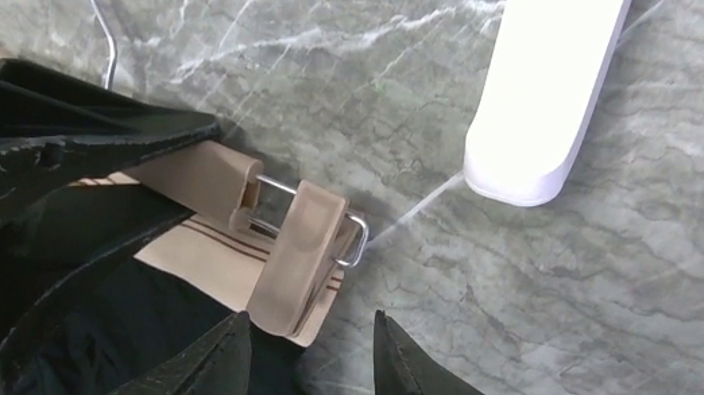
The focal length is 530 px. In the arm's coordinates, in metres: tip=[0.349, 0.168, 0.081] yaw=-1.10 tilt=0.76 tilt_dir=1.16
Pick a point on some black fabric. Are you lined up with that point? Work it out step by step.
Black fabric: at (146, 316)
Where the gripper would land if lowered vertically: (408, 261)
Error right in the image ≈ -0.149 m
Error up in the image ≈ -0.054 m
Image right, in the arm's axes = (cos(yaw), sin(yaw)) = (cos(-1.10), sin(-1.10)) = (0.454, -0.891)
Image up, in the arm's axes = (-sin(yaw), cos(yaw)) = (0.891, 0.454)
Move = error right · image right + error up · image up = -0.149 · (0.454, -0.891) + (-0.054) · (0.891, 0.454) = (-0.116, 0.108) m
New position = tip + move = (0.349, 0.168) + (-0.116, 0.108) = (0.233, 0.276) m
Length of the move = √((-0.116)² + 0.108²) = 0.158 m
Lined up (within 0.02 m)? 0.158 ≥ 0.02, so no
